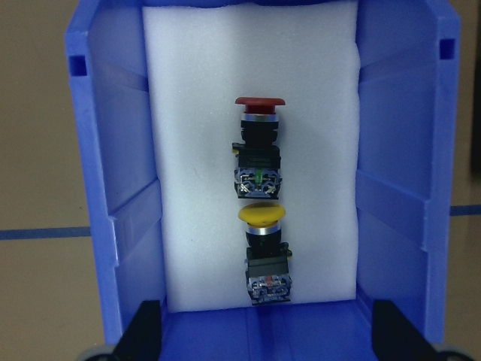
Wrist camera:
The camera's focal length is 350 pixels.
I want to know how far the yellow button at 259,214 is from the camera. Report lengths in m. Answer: Estimated at 0.277 metres.
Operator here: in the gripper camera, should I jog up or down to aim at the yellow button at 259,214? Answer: It has to go up to point at the yellow button at 259,214.
